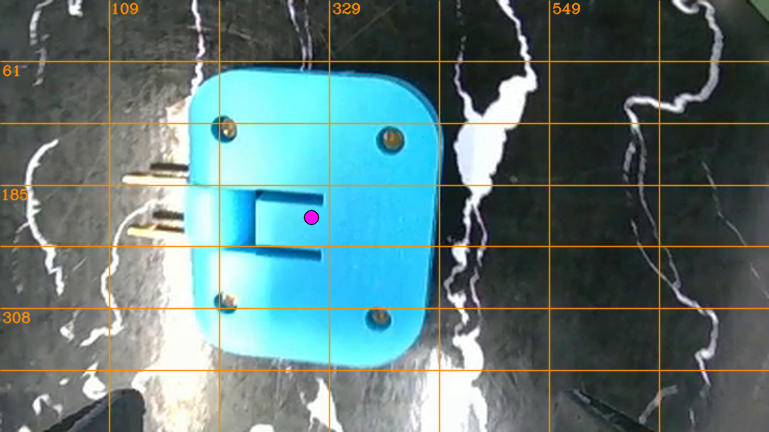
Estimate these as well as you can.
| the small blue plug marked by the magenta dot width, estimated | 6 cm |
